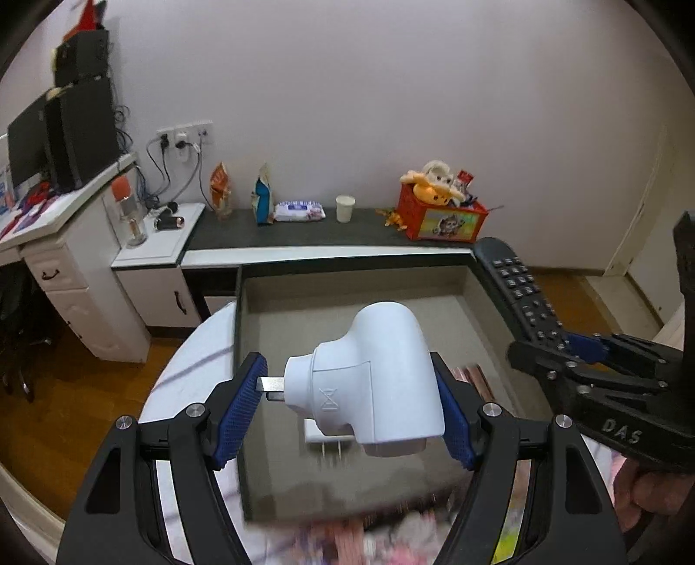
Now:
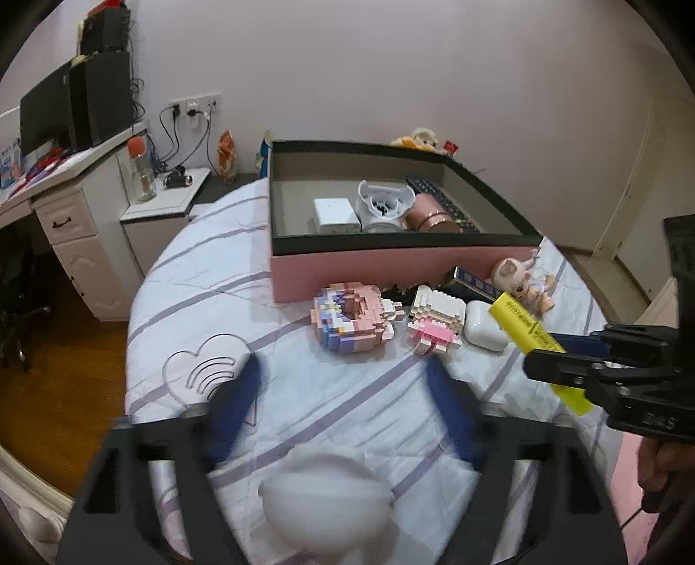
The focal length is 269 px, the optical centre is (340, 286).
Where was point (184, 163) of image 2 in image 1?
[177, 198]
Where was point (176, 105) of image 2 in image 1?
[164, 136]
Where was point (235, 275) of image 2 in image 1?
hidden
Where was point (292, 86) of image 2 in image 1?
[290, 112]
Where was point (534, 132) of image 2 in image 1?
[553, 157]
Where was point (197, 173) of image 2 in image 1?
[190, 211]
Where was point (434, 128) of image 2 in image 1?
[448, 159]
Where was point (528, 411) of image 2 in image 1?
out of view
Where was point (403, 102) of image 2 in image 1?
[414, 129]
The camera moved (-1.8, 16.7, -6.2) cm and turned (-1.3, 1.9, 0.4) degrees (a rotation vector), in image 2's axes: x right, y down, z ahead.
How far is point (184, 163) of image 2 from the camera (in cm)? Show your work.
Same point in image 1: (177, 198)
Lens distortion: too large to triangulate
Depth: about 97.5 cm
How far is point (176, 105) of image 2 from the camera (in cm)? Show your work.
Same point in image 1: (164, 136)
Lens distortion: too large to triangulate
Depth: about 77.3 cm
